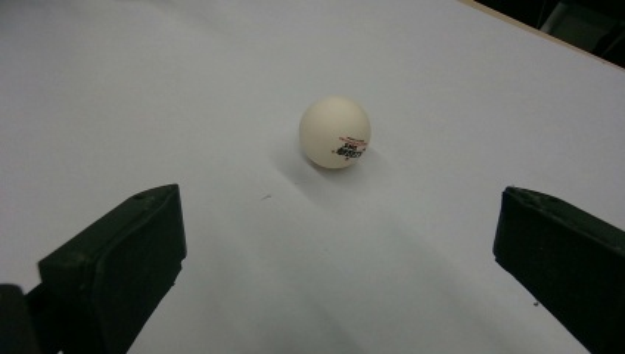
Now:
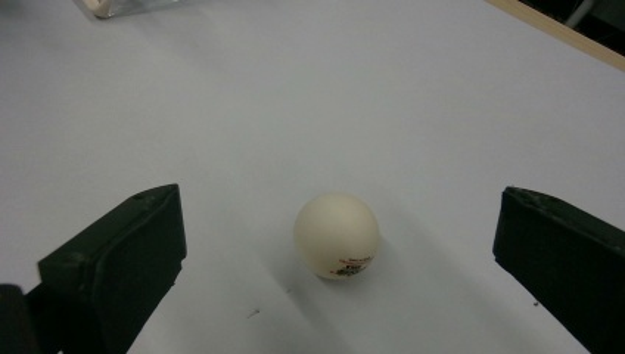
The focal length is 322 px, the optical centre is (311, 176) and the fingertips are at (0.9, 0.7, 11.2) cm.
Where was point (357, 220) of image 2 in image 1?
[352, 112]
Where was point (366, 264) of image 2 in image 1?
[361, 148]
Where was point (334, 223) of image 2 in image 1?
[334, 112]
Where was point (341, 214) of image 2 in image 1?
[338, 109]
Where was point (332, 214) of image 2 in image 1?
[330, 109]
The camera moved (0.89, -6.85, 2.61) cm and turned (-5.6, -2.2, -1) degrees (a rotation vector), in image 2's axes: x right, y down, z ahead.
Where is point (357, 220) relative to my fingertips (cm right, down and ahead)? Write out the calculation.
In image 1: (352, 112)
Lens distortion: small
With the camera's turn undone = (352, 112) rotated by (5.6, 2.2, 1) degrees = (367, 79)
Disparity in y = 79 - 220 = -141 px
Pixels from centre = 79 - 176 = -97 px
Depth = (focal length * move down - pixels from centre * move ahead) / disparity = (322 * (-6.85) - (-97) * 2.61) / (-141) = (-2205.7 - (-253.17)) / (-141) = -1952.53 / (-141) = 13.8 cm
Right of the camera = (x - centre x) * depth / focal length = (357 - 311) * 13.8 / 322 = 2.0 cm
Down from the camera = (y - centre y) * depth / focal length = (220 - 176) * 13.8 / 322 = 1.9 cm
Offset = (right, down, depth) - fingertips = (2.0, 1.9, 13.8) - (0.9, 0.7, 11.2) = (1.1, 1.2, 2.6) cm
Is that point where the fingertips would close? no
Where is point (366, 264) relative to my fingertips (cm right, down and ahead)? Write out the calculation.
In image 1: (361, 148)
Lens distortion: small
With the camera's turn undone = (361, 148) rotated by (5.6, 2.2, 1) degrees = (375, 117)
Disparity in y = 117 - 264 = -147 px
Pixels from centre = 117 - 176 = -59 px
Depth = (focal length * move down - pixels from centre * move ahead) / disparity = (322 * (-6.85) - (-59) * 2.61) / (-147) = (-2205.7 - (-153.99)) / (-147) = -2051.71 / (-147) = 14.0 cm
Right of the camera = (x - centre x) * depth / focal length = (366 - 311) * 14.0 / 322 = 2.4 cm
Down from the camera = (y - centre y) * depth / focal length = (264 - 176) * 14.0 / 322 = 3.8 cm
Offset = (right, down, depth) - fingertips = (2.4, 3.8, 14.0) - (0.9, 0.7, 11.2) = (1.5, 3.1, 2.8) cm
Is that point where the fingertips would close? no
